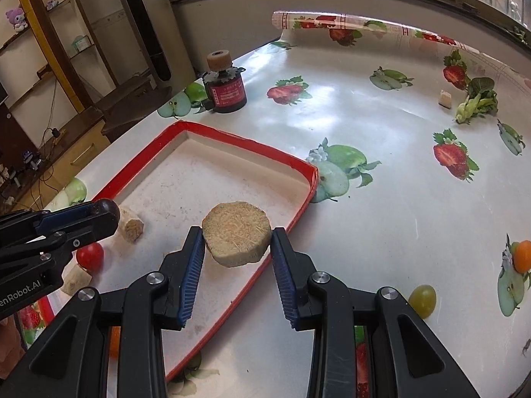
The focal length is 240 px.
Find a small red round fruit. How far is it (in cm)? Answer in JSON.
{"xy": [90, 257], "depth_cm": 20.3}
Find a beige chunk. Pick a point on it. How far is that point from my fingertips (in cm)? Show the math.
Where the fingertips would meet: pixel (237, 237), depth: about 12.9 cm
Beige chunk: pixel (237, 231), depth: about 11.1 cm
Forward = object depth - fingertip depth = 11.1 - 12.9 = -1.8 cm
Right of the fingertips: about -0.1 cm
Down from the fingertips: about -0.8 cm
Total distance = sqrt(forward^2 + right^2 + down^2) = sqrt((-1.8)^2 + (-0.1)^2 + (-0.8)^2) = 2.0 cm
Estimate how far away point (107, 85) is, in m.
1.771
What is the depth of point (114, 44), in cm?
165.0
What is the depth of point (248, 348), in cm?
14.5
